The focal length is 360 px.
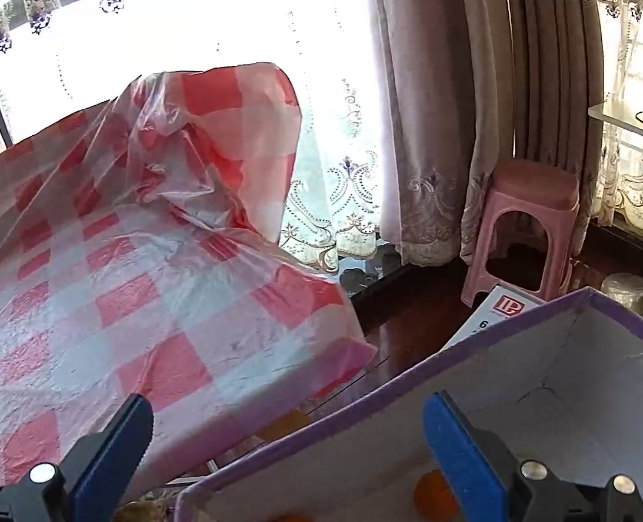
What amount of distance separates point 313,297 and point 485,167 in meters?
0.88

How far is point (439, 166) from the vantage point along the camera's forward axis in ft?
3.19

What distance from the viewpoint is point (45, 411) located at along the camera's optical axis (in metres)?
0.18

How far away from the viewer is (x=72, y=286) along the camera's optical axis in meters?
0.31

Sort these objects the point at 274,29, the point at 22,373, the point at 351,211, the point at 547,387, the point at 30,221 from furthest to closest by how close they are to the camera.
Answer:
the point at 351,211, the point at 274,29, the point at 30,221, the point at 547,387, the point at 22,373

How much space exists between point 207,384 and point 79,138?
56.8 centimetres

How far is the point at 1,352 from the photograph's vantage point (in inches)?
9.48

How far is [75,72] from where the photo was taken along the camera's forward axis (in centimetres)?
53.6

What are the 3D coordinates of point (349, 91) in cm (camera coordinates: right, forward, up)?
(8.5, 94.2, 47.8)

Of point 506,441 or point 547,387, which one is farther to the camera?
point 547,387

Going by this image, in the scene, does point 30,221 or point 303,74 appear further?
point 303,74

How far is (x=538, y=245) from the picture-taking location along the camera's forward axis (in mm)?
1273

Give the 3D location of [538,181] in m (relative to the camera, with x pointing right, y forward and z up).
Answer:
(0.626, 0.896, 0.241)

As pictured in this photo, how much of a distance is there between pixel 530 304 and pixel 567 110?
42.56 inches

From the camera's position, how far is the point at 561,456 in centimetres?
21.6

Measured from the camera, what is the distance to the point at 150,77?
352 mm

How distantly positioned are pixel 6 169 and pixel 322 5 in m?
0.82

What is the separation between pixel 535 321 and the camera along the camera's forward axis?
0.21 metres

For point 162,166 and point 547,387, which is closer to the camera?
point 547,387

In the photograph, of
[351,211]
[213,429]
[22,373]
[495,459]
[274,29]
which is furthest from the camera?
[351,211]

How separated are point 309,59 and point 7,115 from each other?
722mm

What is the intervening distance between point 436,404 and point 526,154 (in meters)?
1.48

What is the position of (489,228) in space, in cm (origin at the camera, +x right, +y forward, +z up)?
(51.1, 102.2, 10.7)
